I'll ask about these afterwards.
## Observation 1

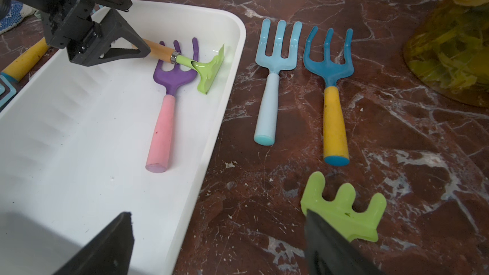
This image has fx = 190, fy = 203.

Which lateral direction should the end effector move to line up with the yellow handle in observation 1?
Right
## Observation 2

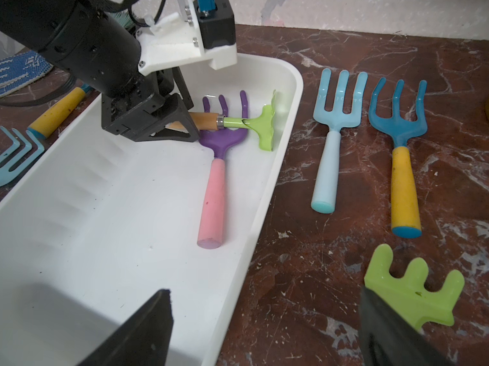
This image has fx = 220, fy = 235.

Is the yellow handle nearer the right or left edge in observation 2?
Right
